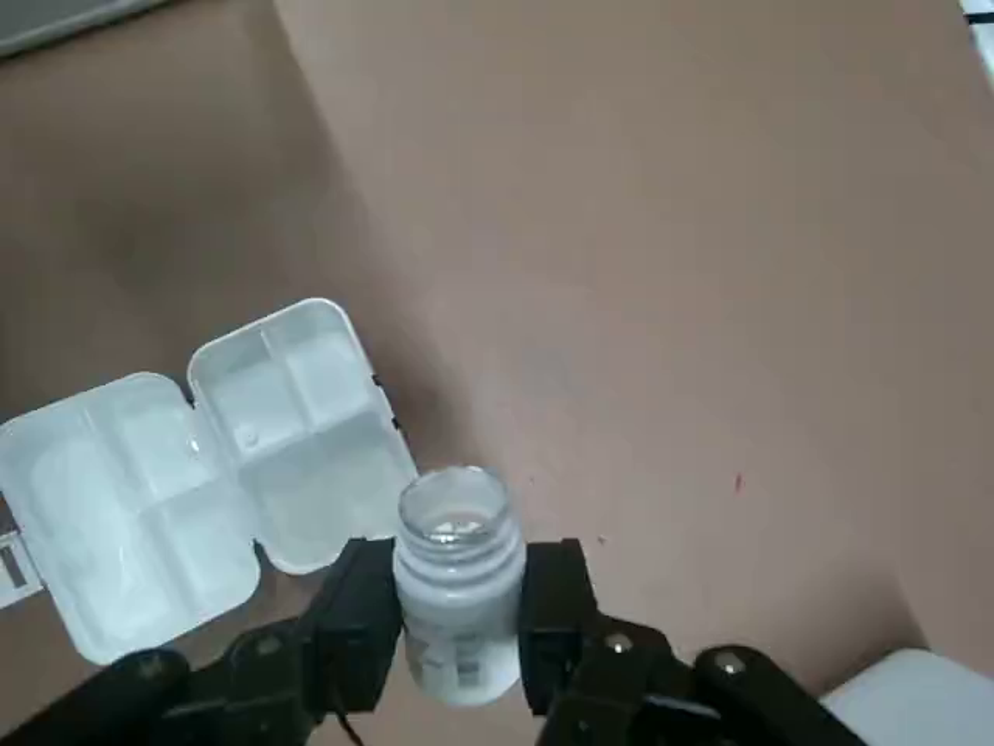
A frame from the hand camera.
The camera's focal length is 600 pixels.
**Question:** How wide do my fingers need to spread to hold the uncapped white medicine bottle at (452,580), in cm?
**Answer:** Best guess: 2.5cm.

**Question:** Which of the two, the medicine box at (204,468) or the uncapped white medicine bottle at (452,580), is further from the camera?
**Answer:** I'd go with the medicine box.

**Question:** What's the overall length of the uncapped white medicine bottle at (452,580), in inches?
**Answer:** That's around 2.1in.

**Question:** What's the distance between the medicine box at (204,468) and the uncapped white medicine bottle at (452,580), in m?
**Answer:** Around 0.189m.

